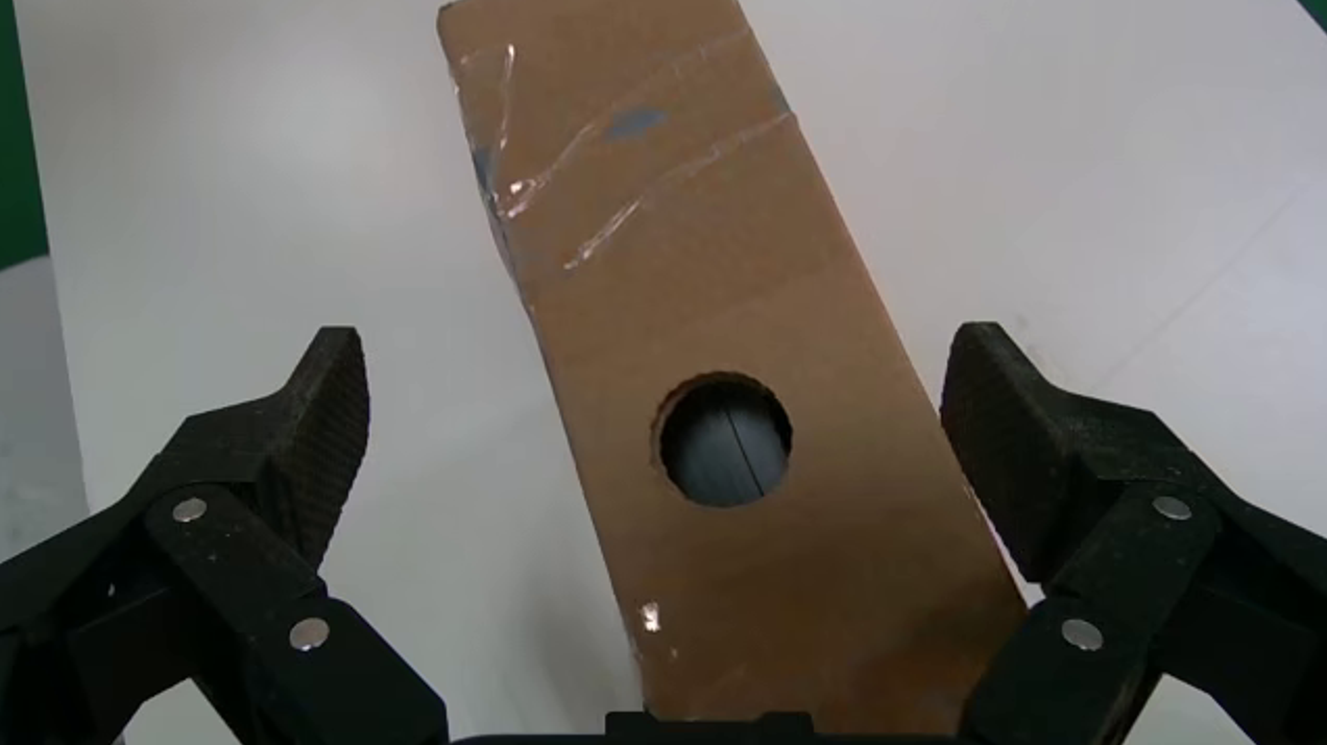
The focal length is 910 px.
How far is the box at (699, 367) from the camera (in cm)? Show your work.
True size ≈ 5.2 cm
Edges: (561, 415), (880, 305)
Size in pixels = sqrt((880 - 561)^2 + (415 - 305)^2) = 337 px
Distance = focal length * true size / size in pixels = 910 * 5.2 / 337 = 14.0 cm
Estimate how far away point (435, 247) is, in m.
0.418
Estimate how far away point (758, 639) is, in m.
0.127
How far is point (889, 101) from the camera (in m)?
0.429
